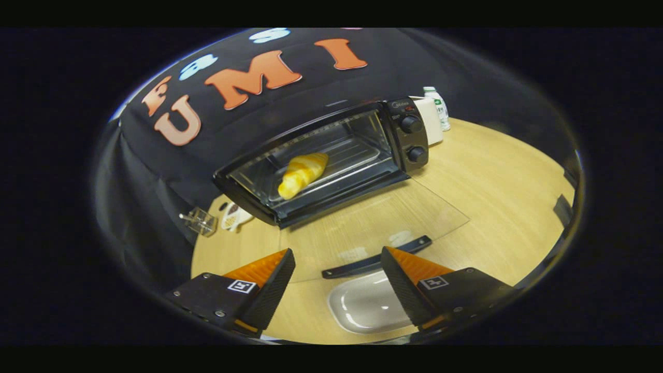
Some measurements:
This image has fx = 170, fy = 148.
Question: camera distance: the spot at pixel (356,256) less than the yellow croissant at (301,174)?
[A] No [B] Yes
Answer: [B] Yes

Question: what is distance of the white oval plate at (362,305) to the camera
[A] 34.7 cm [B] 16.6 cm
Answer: [B] 16.6 cm

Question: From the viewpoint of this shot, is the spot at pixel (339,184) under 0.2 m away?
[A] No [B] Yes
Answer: [A] No

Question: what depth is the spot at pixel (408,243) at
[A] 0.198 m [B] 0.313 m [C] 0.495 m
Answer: [A] 0.198 m

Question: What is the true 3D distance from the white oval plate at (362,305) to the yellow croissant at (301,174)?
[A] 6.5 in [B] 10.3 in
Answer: [B] 10.3 in

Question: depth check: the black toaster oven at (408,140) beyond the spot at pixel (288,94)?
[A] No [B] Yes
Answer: [A] No

